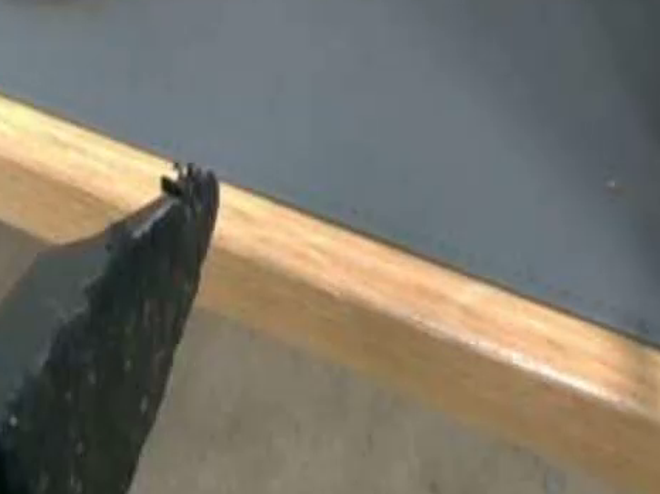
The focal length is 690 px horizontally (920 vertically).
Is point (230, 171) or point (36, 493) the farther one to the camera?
point (230, 171)

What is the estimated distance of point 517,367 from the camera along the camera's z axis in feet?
0.524

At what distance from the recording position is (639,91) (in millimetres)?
211

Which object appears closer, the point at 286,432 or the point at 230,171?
the point at 230,171

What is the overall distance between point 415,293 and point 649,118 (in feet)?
0.307

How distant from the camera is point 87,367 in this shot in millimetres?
94

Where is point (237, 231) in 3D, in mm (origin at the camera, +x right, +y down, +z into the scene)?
(-23, -3, 184)

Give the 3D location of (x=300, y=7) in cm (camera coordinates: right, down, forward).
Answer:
(-0.9, -6.1, 23.6)

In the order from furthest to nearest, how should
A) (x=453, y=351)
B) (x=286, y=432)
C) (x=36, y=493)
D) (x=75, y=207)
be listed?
(x=286, y=432) > (x=75, y=207) > (x=453, y=351) > (x=36, y=493)

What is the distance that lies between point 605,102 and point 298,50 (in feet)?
0.326

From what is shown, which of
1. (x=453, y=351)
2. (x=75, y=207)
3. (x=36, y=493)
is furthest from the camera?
(x=75, y=207)

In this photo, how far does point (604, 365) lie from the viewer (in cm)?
15.7

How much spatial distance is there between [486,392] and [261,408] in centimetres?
89.1

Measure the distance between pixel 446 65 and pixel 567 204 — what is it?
0.056 meters

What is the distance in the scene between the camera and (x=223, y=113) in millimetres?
206

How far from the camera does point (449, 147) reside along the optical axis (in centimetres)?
19.8

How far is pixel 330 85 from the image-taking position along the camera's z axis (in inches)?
8.41

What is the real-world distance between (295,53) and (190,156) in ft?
0.149

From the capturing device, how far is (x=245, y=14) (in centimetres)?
23.4

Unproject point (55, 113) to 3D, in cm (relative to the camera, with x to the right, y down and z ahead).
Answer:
(-7.6, -2.9, 20.9)

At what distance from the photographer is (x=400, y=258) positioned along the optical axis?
0.581 feet

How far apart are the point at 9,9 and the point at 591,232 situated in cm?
18.8

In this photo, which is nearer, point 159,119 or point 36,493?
point 36,493
